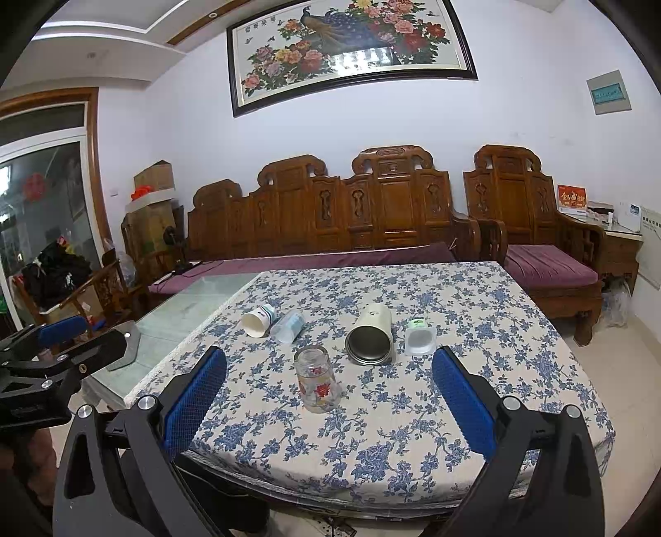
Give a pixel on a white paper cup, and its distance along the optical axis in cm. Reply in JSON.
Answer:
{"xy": [258, 320], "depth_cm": 60.9}

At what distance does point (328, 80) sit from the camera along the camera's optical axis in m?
1.362

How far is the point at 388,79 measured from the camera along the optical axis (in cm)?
127.0

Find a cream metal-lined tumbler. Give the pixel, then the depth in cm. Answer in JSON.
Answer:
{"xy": [371, 335], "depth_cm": 48.3}

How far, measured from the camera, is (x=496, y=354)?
1.370 ft

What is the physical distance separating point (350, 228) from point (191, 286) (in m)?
1.025

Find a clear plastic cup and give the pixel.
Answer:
(288,326)

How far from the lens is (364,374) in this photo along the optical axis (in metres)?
0.455

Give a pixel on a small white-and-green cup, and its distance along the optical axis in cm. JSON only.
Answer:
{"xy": [418, 337], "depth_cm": 46.6}

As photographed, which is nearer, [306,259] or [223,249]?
[306,259]

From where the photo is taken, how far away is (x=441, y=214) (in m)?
1.437

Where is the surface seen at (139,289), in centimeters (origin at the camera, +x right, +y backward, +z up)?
(-150.5, -160.9, -9.1)

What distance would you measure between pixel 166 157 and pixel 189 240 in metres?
0.901

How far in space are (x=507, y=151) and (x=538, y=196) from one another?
35.6 cm

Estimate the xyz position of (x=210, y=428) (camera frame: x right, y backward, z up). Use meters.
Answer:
(-0.208, -0.353, -0.263)

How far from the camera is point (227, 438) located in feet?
1.095

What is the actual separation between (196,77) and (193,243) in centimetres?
159.2

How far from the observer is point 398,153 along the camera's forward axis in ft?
4.706

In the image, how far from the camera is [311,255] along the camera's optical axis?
165.2 cm

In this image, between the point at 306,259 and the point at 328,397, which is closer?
the point at 328,397

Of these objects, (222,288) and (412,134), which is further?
(412,134)
